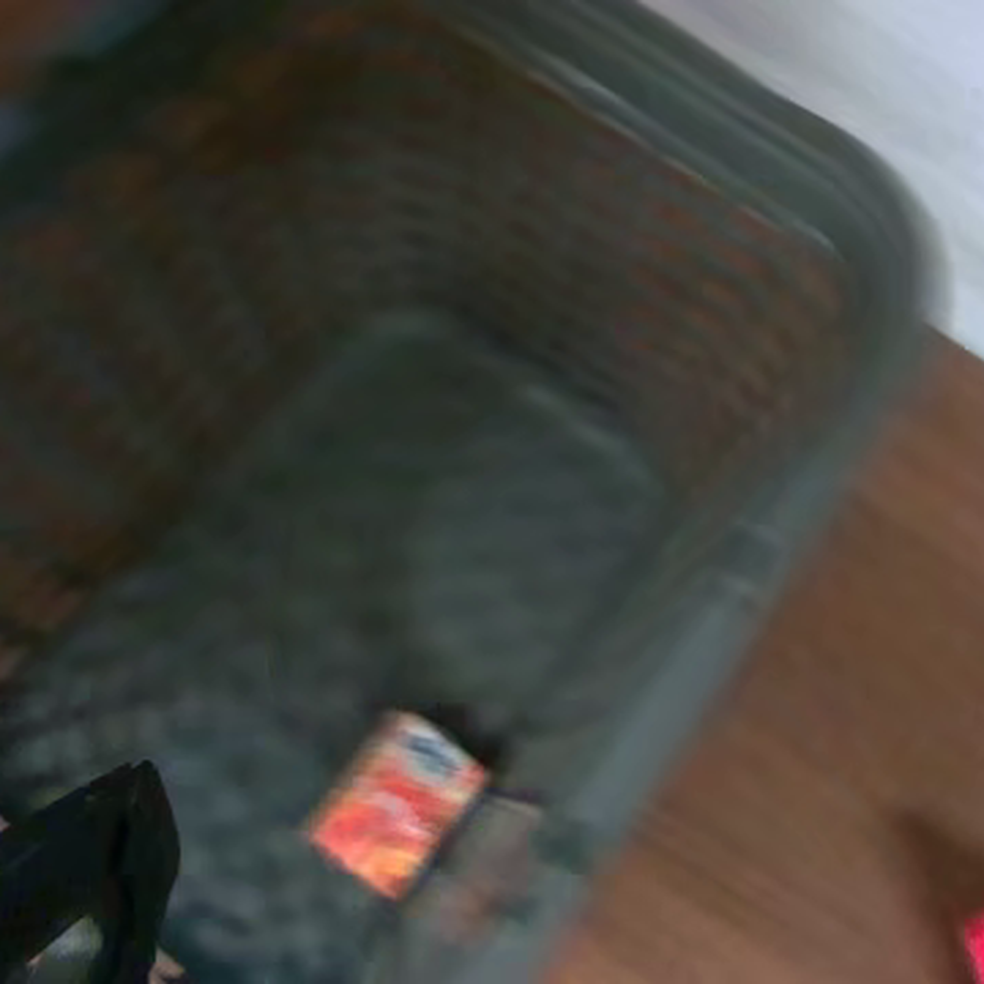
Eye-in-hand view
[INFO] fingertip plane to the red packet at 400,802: 10 in
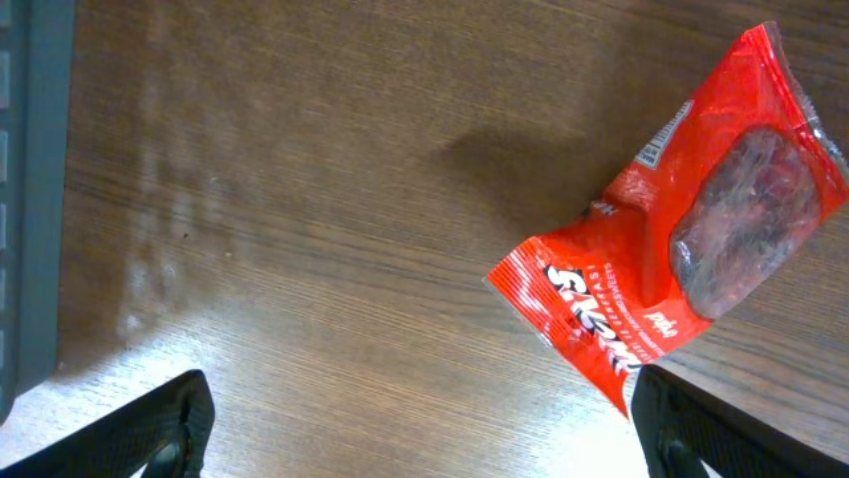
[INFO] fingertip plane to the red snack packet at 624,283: 3 in
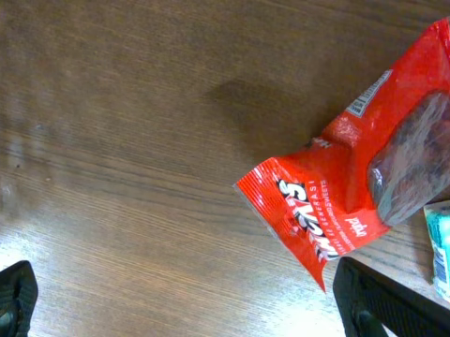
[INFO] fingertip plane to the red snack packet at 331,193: 3 in
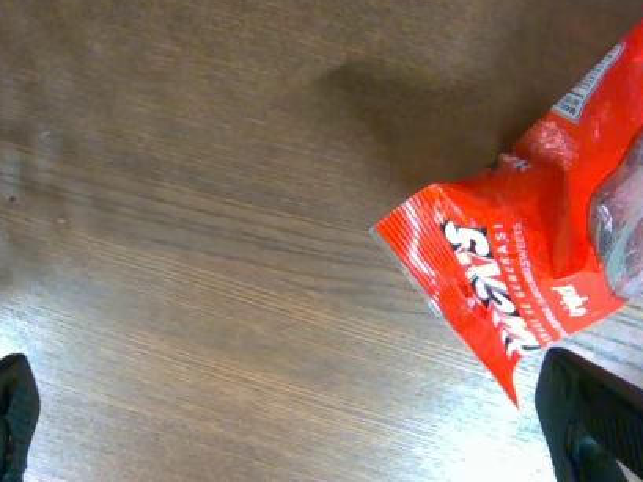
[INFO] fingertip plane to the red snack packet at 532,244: 4 in
